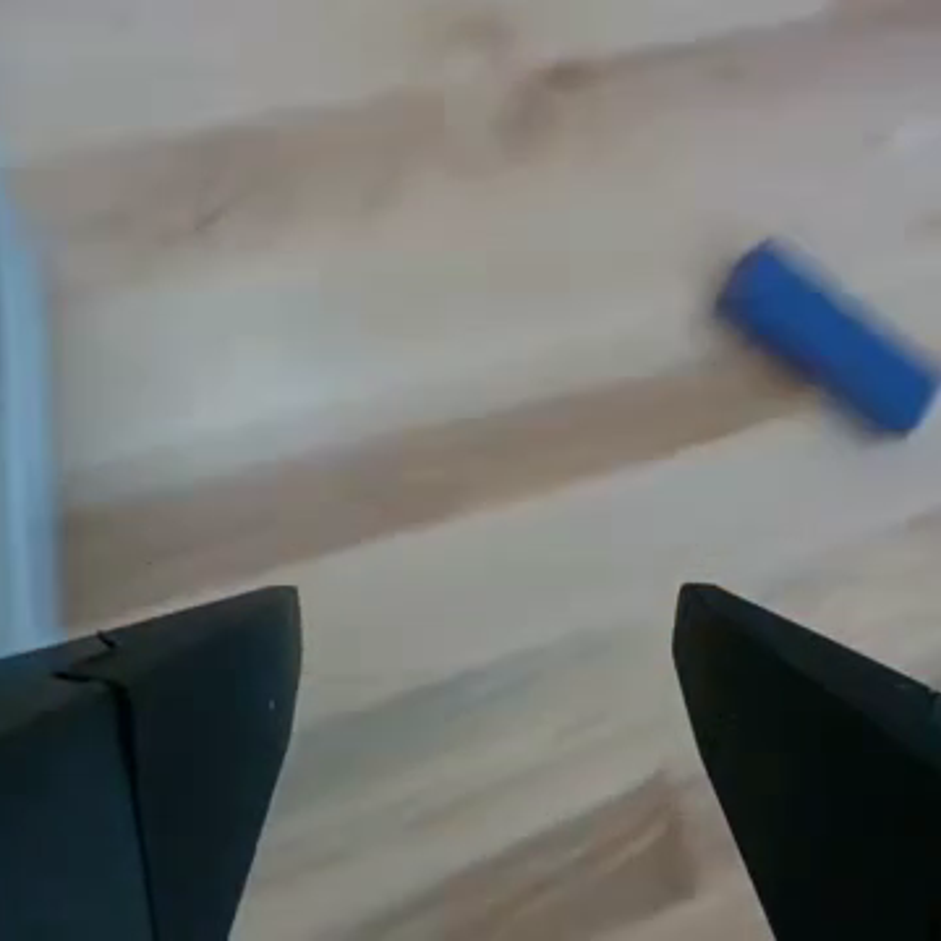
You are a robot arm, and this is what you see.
1. Any idea how wide the dark blue block at pixel (782, 304) is?
Somewhere near 2.9 cm.
2. Length of the dark blue block at pixel (782, 304) (longest side)?
Somewhere around 7.9 cm.
3. What's the camera's distance to the dark blue block at pixel (782, 304)?
26.7 cm from the camera.
